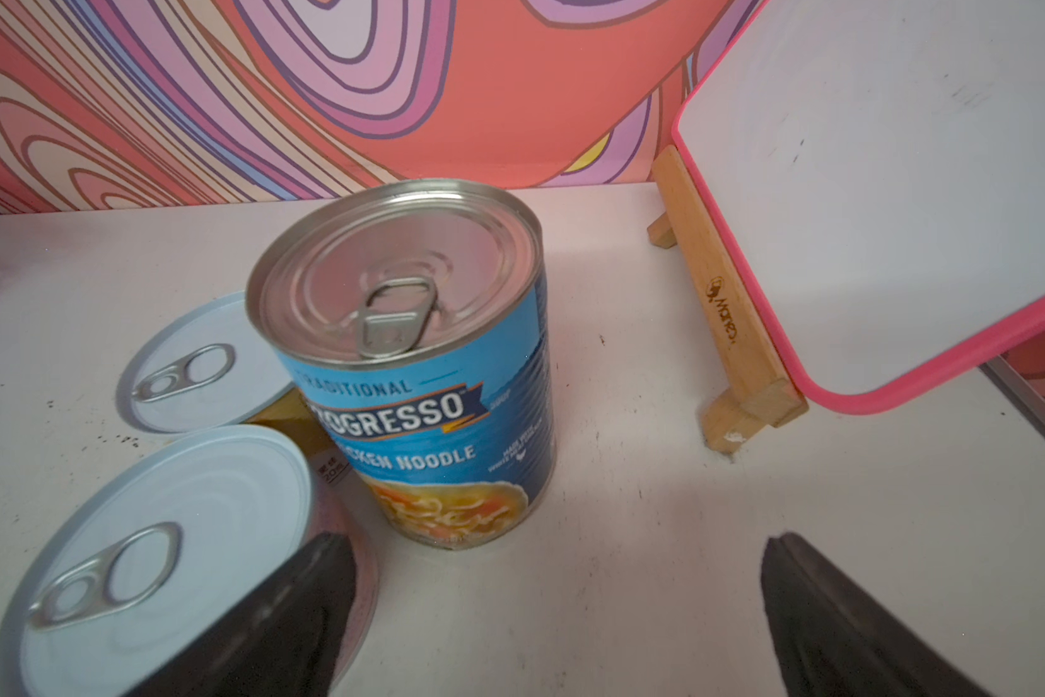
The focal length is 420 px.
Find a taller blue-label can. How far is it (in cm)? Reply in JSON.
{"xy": [398, 293], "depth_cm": 12.4}
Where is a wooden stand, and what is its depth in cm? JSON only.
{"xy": [759, 401], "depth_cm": 16.2}
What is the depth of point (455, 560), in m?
0.174
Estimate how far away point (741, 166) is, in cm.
24.1
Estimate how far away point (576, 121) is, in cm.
39.2
